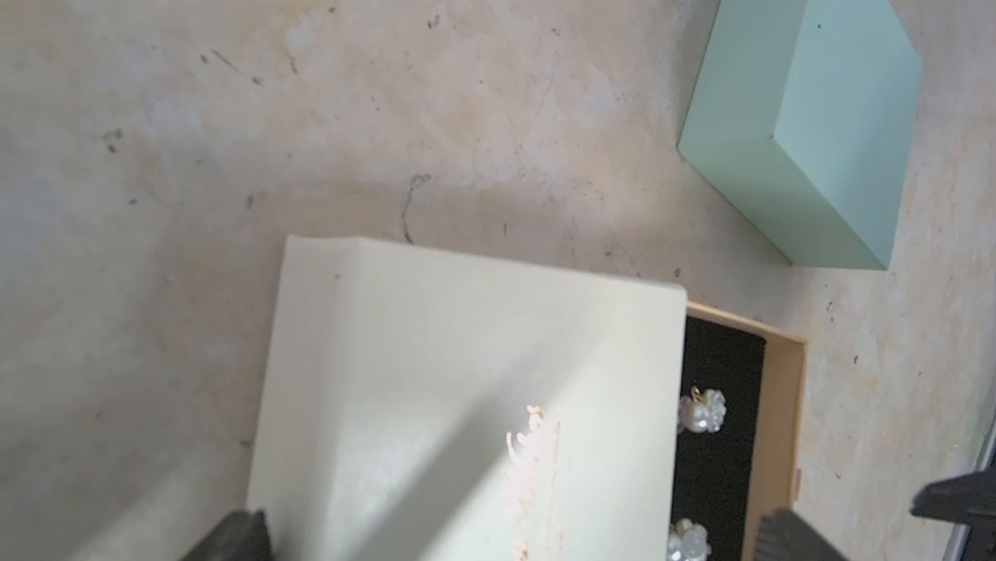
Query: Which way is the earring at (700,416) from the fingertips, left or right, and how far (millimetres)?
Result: Right by 58 millimetres
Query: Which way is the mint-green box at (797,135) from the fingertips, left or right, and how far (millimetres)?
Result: Right by 94 millimetres
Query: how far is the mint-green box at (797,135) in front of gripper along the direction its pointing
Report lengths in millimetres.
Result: 107 millimetres
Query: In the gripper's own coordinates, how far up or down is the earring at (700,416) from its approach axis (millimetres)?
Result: Down by 37 millimetres
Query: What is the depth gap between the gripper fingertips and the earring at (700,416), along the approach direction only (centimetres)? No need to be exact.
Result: 6 centimetres
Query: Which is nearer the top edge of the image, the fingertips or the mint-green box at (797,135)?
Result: The mint-green box at (797,135)
